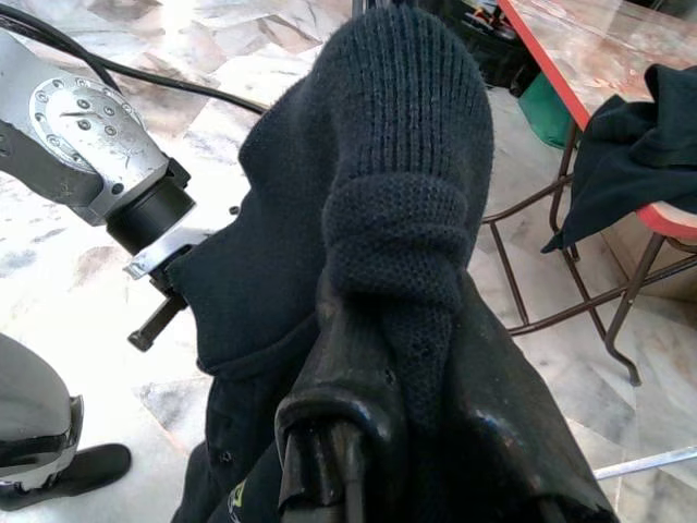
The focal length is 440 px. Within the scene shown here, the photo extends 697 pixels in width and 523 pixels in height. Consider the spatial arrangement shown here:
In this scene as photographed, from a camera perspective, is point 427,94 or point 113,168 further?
point 113,168

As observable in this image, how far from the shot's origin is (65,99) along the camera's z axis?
0.739 feet

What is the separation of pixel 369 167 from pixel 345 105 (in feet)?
0.045

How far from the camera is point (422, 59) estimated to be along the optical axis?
68 mm

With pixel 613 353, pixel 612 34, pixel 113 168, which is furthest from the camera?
pixel 613 353

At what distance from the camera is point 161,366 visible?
89.3cm

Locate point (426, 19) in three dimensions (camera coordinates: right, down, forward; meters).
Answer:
(0.012, -0.037, 0.069)

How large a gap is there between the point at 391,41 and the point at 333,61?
0.011 m

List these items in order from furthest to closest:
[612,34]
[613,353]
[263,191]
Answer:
[613,353] → [612,34] → [263,191]

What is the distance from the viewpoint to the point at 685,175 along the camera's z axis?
0.464m

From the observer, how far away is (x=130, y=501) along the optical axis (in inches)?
29.23

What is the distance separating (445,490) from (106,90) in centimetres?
27.1

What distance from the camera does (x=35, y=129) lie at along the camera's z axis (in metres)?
0.214

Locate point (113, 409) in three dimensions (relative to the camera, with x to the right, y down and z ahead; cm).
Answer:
(-44.7, 29.3, 82.5)

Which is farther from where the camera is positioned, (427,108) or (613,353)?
(613,353)

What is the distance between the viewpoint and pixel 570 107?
596 millimetres

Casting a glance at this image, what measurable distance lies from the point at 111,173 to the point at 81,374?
0.779 metres

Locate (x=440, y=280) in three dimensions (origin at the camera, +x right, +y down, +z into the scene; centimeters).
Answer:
(1.3, 0.4, 6.1)

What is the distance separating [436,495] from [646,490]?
1.239 metres

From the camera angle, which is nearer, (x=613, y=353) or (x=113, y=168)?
(x=113, y=168)

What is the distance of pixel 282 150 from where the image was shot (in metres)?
0.116

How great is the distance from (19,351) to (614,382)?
4.168 ft

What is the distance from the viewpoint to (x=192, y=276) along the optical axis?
180mm
